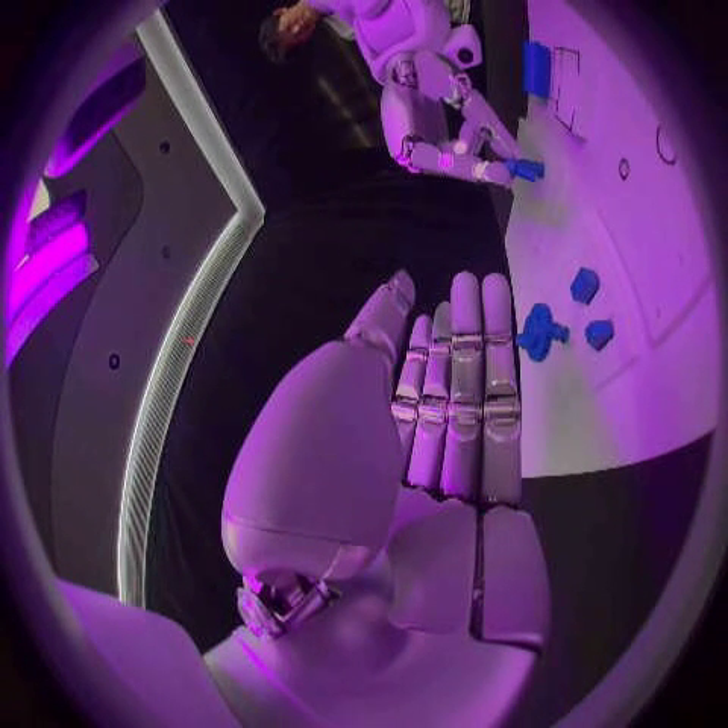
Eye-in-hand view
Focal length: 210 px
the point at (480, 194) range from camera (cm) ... 77
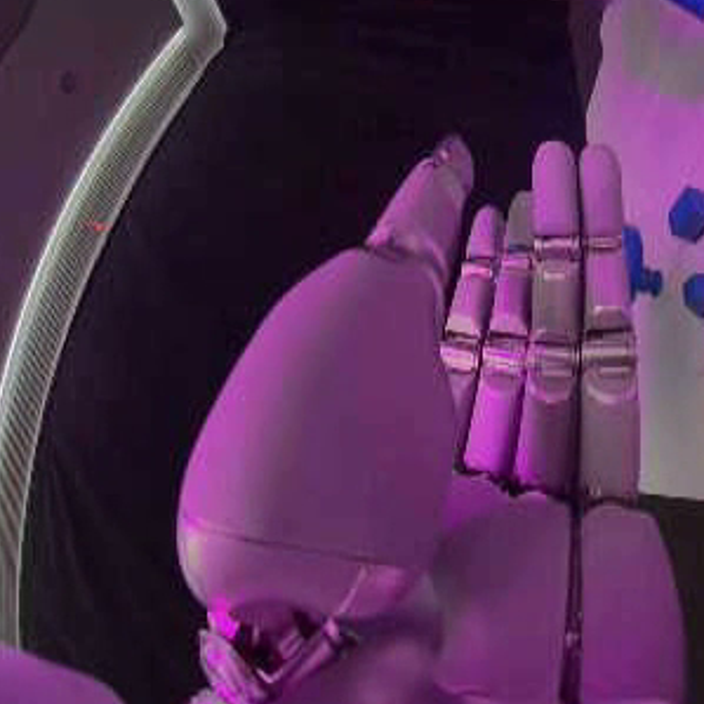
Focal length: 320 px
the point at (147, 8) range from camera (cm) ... 92
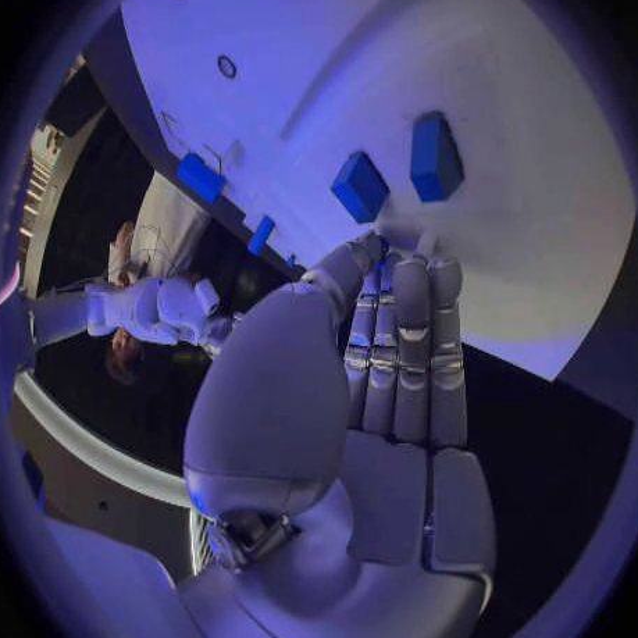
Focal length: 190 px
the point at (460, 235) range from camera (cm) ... 7
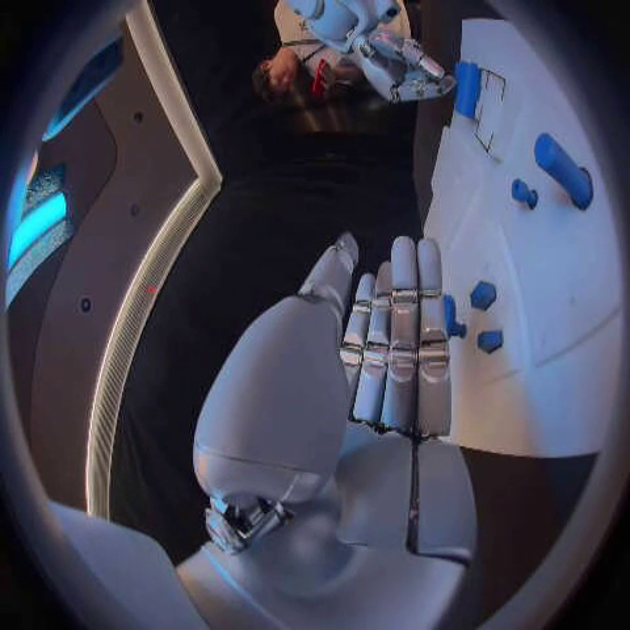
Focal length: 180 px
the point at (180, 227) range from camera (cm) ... 114
